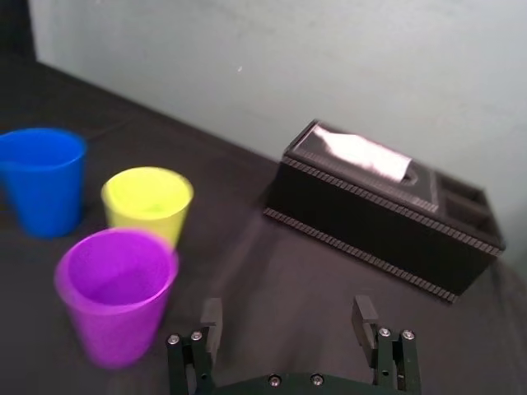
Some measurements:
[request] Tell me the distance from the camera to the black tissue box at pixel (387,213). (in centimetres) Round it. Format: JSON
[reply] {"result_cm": 34}
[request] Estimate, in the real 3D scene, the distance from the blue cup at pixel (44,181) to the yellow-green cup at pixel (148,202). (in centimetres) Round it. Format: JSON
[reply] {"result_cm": 8}
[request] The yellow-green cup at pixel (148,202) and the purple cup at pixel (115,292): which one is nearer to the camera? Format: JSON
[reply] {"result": "purple cup"}
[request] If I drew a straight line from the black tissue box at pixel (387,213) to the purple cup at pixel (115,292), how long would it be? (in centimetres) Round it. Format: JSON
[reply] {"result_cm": 26}
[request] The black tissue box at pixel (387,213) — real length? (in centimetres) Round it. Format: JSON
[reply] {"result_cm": 24}
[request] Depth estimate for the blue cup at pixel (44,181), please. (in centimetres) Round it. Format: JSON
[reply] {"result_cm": 25}
